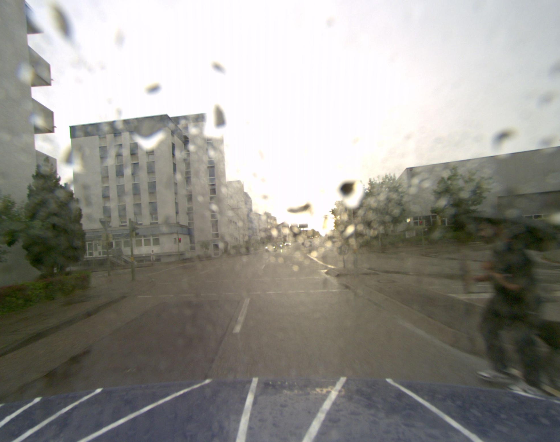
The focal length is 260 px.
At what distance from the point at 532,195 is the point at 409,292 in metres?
46.9

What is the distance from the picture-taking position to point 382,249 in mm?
36195

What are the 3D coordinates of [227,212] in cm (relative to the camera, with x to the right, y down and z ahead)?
(-902, -131, 4341)

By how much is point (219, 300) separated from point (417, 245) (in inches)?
1306

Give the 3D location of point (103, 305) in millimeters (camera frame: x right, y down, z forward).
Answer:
(-5090, 2408, 6820)

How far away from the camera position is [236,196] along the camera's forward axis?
215ft

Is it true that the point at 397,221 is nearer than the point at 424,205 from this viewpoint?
Yes

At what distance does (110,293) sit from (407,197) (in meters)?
46.7

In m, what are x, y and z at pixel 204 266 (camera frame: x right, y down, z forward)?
(-6.42, 3.83, 21.03)

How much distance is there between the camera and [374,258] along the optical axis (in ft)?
70.4

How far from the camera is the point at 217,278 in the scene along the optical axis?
495 inches

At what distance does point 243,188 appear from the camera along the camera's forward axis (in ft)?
229

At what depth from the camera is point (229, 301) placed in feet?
24.6

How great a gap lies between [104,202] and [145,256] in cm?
951

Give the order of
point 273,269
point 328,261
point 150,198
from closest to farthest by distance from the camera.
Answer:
point 273,269, point 328,261, point 150,198

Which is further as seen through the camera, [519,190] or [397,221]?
[519,190]

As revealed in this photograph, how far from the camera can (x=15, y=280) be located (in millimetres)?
10045

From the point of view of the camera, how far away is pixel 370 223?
43.1 metres

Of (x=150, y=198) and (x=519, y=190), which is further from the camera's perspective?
(x=519, y=190)

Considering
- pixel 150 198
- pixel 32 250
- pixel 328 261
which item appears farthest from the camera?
pixel 150 198

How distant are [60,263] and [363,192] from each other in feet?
124

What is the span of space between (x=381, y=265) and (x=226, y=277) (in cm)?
940

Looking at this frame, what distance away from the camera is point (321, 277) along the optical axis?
12.3 m
